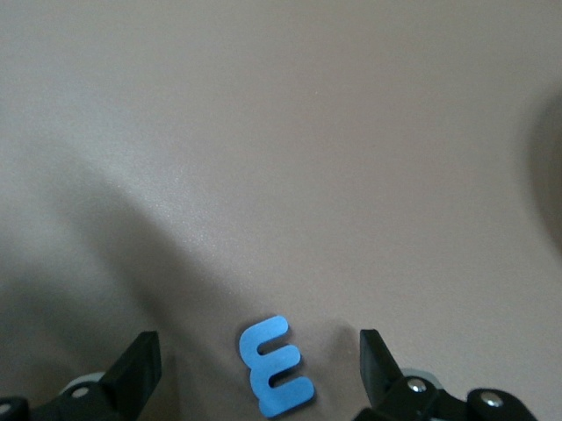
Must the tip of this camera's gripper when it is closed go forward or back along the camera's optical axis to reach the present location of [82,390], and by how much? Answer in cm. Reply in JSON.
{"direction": "back", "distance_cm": 6.1}

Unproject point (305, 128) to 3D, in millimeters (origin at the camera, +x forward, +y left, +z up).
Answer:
(206, -13, 51)

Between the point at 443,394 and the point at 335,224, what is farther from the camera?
the point at 335,224

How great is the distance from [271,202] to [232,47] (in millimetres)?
124

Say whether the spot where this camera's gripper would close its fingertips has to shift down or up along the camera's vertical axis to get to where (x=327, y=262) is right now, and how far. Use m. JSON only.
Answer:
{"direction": "up", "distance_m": 0.034}

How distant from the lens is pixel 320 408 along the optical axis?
14.5 centimetres

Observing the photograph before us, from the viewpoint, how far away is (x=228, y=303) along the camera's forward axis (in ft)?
0.535

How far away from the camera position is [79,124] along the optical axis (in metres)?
0.208

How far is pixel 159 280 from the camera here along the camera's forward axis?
0.550 feet

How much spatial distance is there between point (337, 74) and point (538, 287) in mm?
167

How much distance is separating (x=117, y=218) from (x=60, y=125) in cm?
7.9

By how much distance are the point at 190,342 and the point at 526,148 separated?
216 mm

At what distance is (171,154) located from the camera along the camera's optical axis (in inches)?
7.83

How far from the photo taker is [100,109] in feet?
0.699

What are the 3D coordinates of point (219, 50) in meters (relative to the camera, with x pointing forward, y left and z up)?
(0.235, 0.044, 0.112)

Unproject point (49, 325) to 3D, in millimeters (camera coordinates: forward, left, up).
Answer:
(158, 110, -54)

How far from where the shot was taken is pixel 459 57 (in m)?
0.232

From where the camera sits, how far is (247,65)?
22.9cm

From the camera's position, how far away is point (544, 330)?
15.8 centimetres

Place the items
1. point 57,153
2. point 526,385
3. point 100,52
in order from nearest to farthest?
point 526,385 < point 57,153 < point 100,52

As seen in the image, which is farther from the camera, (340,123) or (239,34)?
(239,34)

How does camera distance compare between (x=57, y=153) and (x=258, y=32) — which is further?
(x=258, y=32)

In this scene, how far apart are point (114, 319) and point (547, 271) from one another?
214 mm

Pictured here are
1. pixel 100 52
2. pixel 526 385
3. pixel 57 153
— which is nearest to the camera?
pixel 526 385

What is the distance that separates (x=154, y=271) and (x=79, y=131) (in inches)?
4.17

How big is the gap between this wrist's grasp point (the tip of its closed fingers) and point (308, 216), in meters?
0.065

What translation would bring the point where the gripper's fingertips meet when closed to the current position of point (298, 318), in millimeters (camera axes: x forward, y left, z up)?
(-4, -18, 9)
